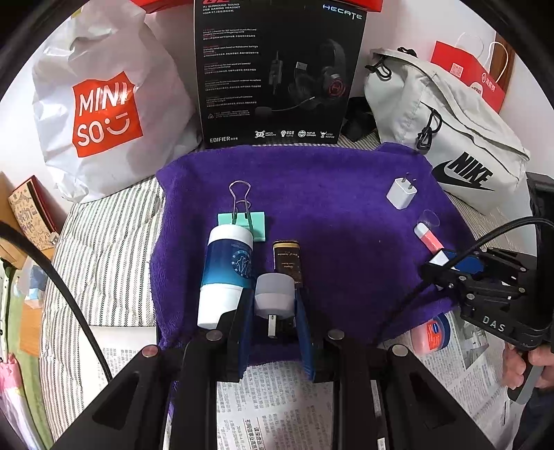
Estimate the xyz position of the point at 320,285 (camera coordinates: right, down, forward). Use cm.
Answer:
(3.8, 3.7, 17.2)

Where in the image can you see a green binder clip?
(244, 222)

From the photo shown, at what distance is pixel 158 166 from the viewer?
23.5cm

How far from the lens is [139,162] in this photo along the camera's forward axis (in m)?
0.204

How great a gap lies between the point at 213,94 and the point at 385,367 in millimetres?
299

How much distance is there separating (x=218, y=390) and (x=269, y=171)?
221 mm

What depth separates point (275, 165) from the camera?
23.3 cm

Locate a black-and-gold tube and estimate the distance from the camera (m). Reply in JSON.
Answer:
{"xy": [286, 258], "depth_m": 0.173}

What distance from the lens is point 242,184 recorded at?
0.231m

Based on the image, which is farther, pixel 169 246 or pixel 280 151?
pixel 280 151

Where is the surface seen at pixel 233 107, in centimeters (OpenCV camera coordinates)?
(-5.2, -17.3, 23.5)

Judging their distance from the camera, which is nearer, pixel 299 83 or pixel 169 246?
pixel 169 246

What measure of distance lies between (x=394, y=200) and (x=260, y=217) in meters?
0.171

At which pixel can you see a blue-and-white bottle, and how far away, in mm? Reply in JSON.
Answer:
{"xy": [227, 270], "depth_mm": 137}

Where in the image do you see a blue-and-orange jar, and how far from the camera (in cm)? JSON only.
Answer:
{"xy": [433, 334], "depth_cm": 13.1}

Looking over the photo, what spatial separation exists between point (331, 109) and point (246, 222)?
8.62 inches

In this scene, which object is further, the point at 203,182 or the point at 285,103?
the point at 285,103

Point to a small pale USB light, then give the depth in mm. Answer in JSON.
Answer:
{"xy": [274, 294], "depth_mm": 109}

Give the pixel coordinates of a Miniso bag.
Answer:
(104,114)

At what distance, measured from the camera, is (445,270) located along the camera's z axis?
0.142 metres

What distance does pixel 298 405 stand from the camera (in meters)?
0.120

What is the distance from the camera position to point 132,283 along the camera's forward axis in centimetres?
16.4

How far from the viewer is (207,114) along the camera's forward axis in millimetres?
234
